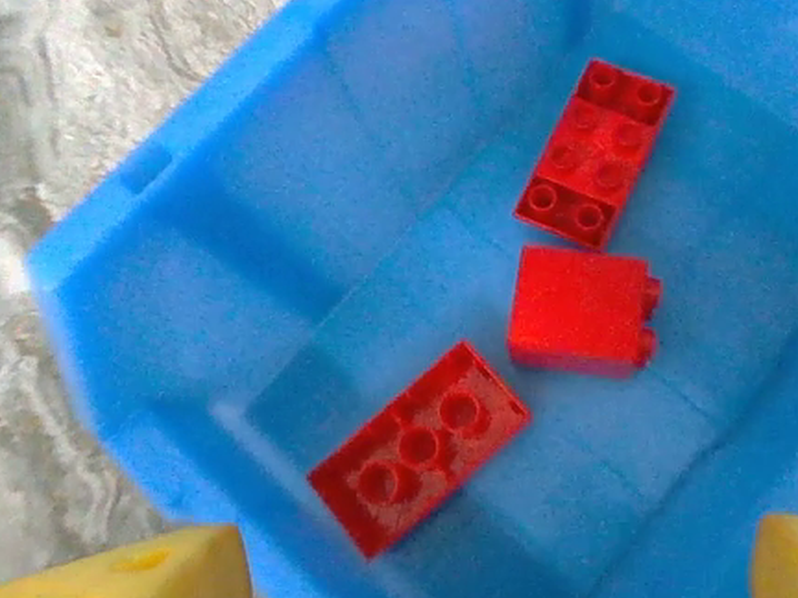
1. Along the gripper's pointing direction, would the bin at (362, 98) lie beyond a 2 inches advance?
yep
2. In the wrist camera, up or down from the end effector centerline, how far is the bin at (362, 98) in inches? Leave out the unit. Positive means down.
-1.4
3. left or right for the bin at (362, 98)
left
